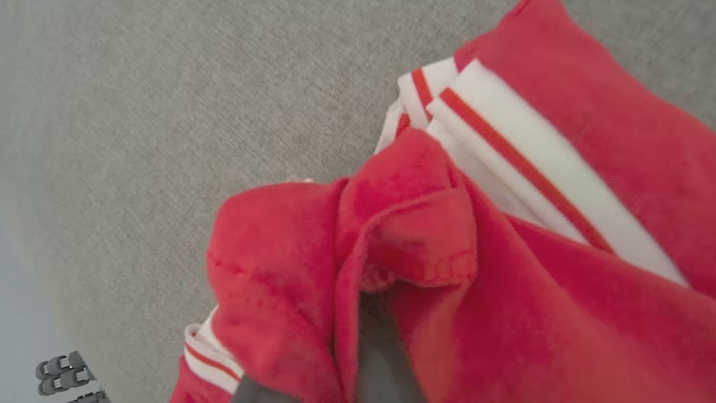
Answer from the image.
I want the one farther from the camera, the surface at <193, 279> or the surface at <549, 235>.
the surface at <193, 279>
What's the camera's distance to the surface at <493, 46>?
11.7 centimetres
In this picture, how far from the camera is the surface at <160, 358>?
17.0 centimetres
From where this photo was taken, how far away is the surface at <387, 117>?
13.4 centimetres
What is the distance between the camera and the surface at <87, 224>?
19.0 centimetres
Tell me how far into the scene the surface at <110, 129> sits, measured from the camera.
18.3 centimetres
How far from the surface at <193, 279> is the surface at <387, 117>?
10.7 centimetres
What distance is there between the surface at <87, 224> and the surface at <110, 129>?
5.2 centimetres
